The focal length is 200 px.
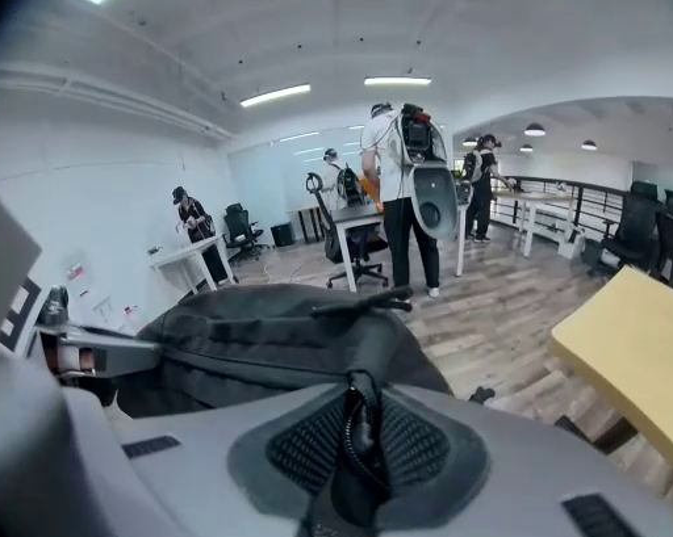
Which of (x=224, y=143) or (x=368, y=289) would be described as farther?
(x=224, y=143)

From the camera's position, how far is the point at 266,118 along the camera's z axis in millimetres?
4037

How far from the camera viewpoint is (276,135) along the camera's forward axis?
4.231 metres

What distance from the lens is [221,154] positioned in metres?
4.247

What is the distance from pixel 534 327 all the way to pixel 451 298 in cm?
73.2

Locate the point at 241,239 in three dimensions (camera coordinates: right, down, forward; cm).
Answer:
(-205.5, -63.4, 416.5)

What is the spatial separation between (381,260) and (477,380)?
6.201ft

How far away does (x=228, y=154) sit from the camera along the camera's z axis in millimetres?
4285

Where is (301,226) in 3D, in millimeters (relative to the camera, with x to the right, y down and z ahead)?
(-829, -993, 4688)

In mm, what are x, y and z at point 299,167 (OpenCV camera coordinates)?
(-933, -2409, 4536)

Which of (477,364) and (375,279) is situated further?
(375,279)

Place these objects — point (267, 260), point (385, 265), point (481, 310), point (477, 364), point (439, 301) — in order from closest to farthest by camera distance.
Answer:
point (477, 364) < point (481, 310) < point (439, 301) < point (385, 265) < point (267, 260)

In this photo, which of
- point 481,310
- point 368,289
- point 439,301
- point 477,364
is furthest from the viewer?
point 368,289

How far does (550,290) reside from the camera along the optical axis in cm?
125.0

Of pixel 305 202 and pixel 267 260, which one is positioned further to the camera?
pixel 305 202

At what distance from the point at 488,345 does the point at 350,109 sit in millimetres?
5332

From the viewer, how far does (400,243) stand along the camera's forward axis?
4.600ft

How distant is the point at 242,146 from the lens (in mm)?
4257

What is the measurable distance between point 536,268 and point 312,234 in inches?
175.95

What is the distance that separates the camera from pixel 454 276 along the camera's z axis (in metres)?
1.898

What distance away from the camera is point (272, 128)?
414.7 centimetres

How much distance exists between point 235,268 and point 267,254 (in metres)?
0.748

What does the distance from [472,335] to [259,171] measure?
5200mm
